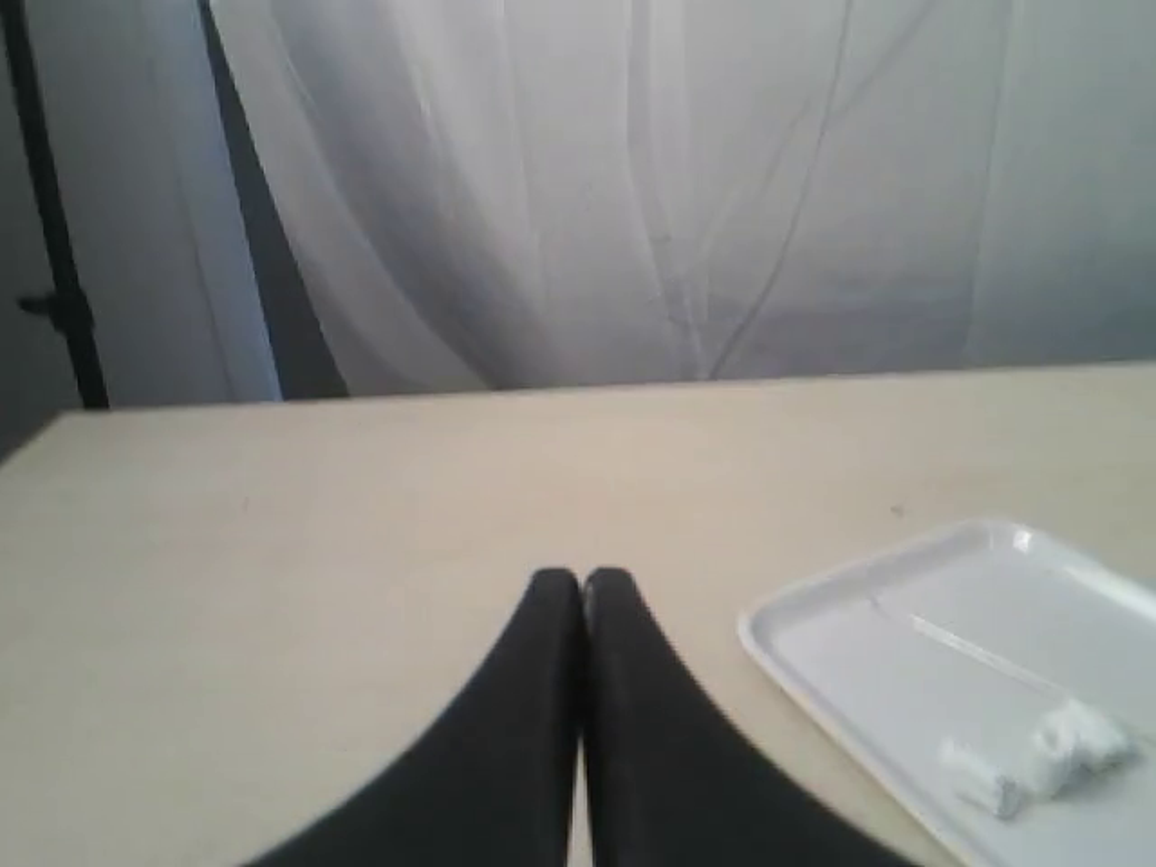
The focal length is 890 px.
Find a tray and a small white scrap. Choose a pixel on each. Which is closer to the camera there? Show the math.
Tray: at (965, 631), depth ~ 42.7 cm
Small white scrap: at (978, 781), depth ~ 34.5 cm
Compare the depths: 34.5 < 42.7
Answer: small white scrap
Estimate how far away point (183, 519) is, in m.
0.56
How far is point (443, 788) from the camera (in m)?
0.07
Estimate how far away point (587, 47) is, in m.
0.72
